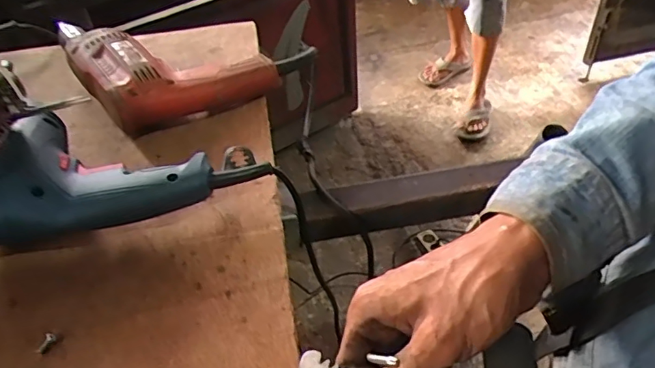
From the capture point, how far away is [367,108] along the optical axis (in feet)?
7.72

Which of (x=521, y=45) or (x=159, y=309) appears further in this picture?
(x=521, y=45)

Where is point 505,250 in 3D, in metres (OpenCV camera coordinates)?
(0.092, 0.034, 0.262)

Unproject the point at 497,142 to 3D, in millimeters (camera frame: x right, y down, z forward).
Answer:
(688, -170, 2061)

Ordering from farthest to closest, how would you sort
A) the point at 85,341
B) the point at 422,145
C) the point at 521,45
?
the point at 521,45 > the point at 422,145 > the point at 85,341

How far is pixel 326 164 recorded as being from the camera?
2044 millimetres

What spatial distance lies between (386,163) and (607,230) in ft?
5.75

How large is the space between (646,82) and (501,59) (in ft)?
8.01

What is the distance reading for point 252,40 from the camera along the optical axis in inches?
26.30

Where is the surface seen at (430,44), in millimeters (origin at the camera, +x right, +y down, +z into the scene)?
(573, -775, 2820)

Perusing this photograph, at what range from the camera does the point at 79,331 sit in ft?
1.16

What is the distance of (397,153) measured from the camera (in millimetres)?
2076

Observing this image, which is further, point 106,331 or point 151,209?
point 151,209

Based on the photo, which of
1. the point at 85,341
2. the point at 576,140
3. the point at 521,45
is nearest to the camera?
the point at 576,140

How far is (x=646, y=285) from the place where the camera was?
12.82 inches

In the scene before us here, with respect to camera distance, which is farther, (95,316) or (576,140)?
(95,316)

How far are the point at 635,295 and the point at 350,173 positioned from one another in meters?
1.67

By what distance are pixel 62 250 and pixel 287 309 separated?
0.20 m

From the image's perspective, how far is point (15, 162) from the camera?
392 mm

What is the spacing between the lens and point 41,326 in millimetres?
353

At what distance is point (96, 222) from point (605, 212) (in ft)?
1.14

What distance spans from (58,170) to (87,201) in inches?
1.67

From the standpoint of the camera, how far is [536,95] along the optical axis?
7.703 feet
